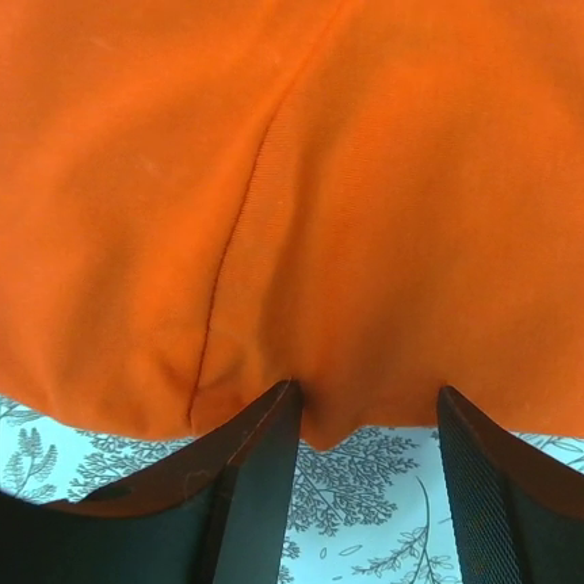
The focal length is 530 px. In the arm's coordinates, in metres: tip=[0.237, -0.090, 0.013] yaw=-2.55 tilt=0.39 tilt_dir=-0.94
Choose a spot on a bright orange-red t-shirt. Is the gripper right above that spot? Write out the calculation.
Bright orange-red t-shirt: at (538, 206)
Where the gripper would land: (365, 394)
Offset right in the picture ≈ 0.041 m
Offset up in the picture ≈ 0.053 m
Picture right, in the arm's axes = (cos(yaw), sin(yaw)) = (cos(-2.55), sin(-2.55)) = (-0.830, -0.558)
Picture up, in the arm's axes = (-sin(yaw), cos(yaw)) = (0.558, -0.830)
Move = offset right × picture right + offset up × picture up = 0.041 × (-0.830, -0.558) + 0.053 × (0.558, -0.830) = (-0.004, -0.067) m
Goal = tip + move = (0.237, -0.090) + (-0.004, -0.067) = (0.233, -0.157) m
Distance to move = √((-0.004)² + (-0.067)²) = 0.067 m
Lined up (within 0.02 m)? 0.067 ≥ 0.02, so no
